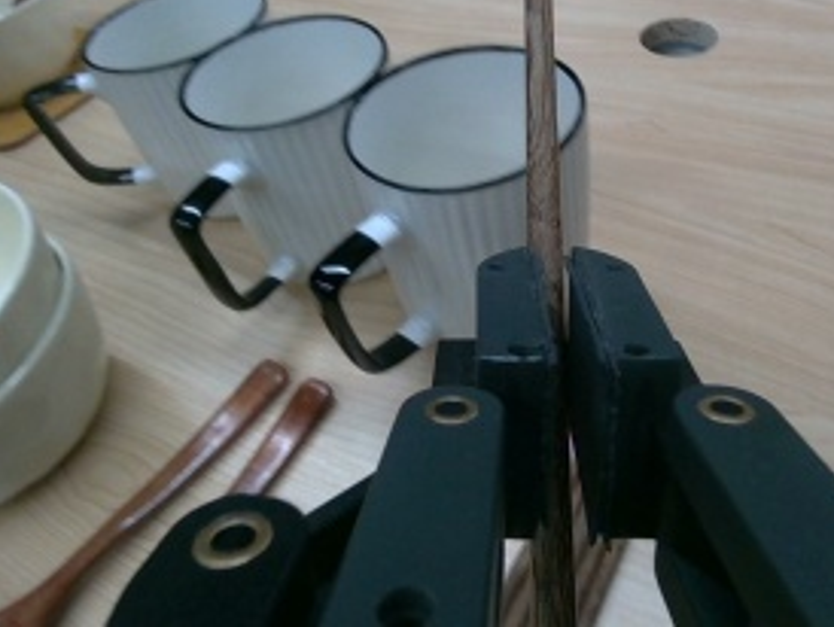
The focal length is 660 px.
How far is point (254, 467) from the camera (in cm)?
24.9
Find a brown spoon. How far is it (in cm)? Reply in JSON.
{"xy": [211, 442], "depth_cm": 26.0}
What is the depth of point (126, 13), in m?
0.333
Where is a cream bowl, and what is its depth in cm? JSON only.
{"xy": [1, 448], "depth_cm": 22.5}
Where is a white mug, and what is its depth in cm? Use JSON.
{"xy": [436, 135], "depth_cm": 27.5}
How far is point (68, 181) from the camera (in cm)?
40.3
